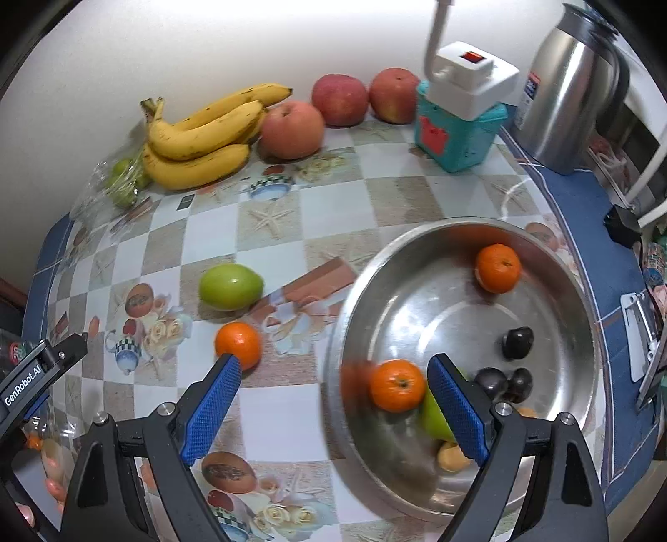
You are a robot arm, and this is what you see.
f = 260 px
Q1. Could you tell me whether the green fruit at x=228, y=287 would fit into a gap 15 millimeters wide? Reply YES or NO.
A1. NO

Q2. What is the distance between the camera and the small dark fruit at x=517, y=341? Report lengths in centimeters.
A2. Its depth is about 15 centimeters.

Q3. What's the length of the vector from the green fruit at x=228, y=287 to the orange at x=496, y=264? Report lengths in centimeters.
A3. roughly 21 centimeters

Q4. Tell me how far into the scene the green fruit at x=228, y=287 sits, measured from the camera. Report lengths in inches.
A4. The camera is 7 inches from the green fruit at x=228, y=287.

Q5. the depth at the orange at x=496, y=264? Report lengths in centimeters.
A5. Looks like 17 centimeters.

